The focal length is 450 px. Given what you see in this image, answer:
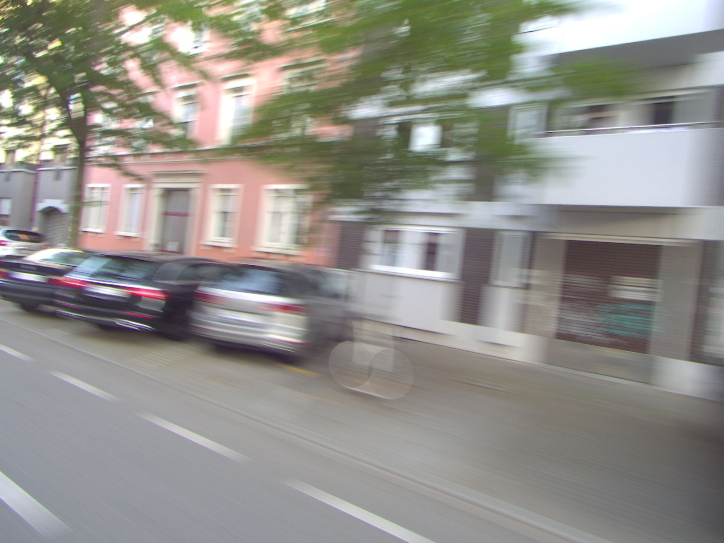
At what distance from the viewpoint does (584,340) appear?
9.06 metres

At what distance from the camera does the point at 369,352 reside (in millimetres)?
6399

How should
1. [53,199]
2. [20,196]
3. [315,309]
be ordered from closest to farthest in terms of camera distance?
[315,309], [53,199], [20,196]

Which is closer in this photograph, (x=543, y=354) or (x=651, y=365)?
(x=651, y=365)

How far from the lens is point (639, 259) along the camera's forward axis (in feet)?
28.3

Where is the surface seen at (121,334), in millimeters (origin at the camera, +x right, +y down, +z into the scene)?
(-4324, 1090, 8256)

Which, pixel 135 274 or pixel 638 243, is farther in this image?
pixel 638 243

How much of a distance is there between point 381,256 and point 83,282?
4723 millimetres

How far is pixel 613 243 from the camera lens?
8889mm

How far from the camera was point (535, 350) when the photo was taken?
954cm

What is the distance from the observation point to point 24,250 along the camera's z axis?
15.8 meters

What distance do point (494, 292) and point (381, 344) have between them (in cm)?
448

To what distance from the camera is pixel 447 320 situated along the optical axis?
10.6 m

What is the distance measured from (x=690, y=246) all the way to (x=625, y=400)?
3229 millimetres

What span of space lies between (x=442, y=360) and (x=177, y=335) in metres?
4.96

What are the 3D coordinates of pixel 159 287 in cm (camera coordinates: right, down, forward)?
(-324, 24, 733)

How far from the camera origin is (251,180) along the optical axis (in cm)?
1501

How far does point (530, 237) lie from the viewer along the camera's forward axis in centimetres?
978

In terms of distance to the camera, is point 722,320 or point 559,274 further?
point 559,274

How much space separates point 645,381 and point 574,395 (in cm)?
233

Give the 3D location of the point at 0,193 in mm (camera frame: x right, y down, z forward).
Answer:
(-20528, -4251, 26718)

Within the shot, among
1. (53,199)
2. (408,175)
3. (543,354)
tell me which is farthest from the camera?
(53,199)

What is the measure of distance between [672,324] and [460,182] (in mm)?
5482
